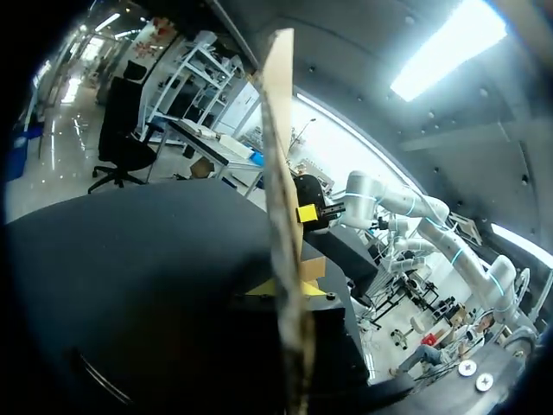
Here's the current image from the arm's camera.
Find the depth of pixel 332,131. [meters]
approx. 4.382 m
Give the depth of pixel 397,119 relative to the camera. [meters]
approx. 3.077 m
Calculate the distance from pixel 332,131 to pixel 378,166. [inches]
approx. 61.7 in
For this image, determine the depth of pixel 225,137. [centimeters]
approx. 158.3 cm
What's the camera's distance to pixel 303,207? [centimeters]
approx. 25.7 cm
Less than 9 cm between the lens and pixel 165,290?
no
